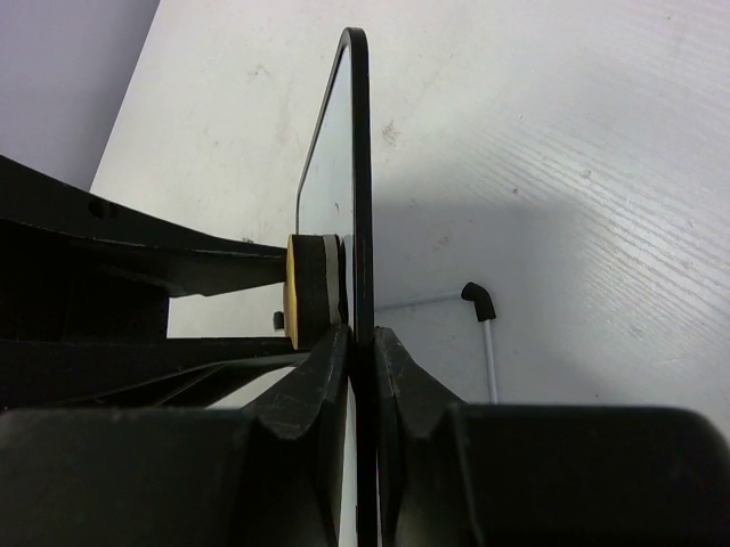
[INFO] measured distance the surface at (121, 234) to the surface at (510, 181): 21.0 centimetres
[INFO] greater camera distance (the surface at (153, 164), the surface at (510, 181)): the surface at (153, 164)
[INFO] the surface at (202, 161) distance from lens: 49.1 centimetres
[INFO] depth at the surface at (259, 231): 41.4 centimetres
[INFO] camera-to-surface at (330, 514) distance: 7.5 centimetres
